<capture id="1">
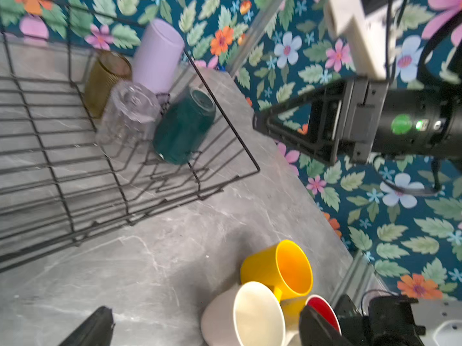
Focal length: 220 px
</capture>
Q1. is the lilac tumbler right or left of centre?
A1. left

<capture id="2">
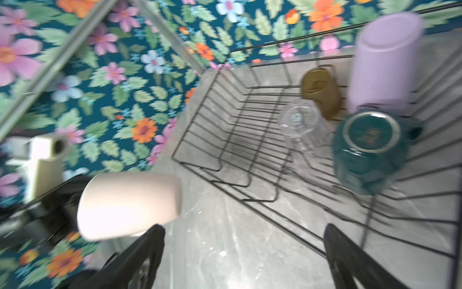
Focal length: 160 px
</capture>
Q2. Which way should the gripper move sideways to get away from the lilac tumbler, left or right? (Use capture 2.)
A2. left

